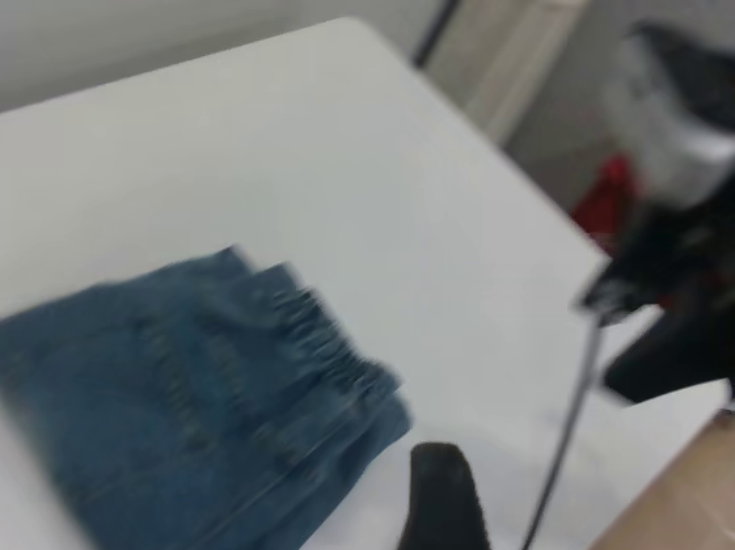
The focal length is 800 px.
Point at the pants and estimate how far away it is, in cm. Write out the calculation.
Pixel: (185, 419)
Endpoints: (62, 501), (328, 315)
Span in the image = √((328 - 62)² + (501 - 315)²) = 325 px
Real span ≈ 26.5 cm
Distance from the camera = focal length · real span / span in the image = 800 · 26.5 / 325 = 65.2 cm
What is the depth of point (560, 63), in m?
1.691
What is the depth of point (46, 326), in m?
0.594
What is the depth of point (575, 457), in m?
0.748
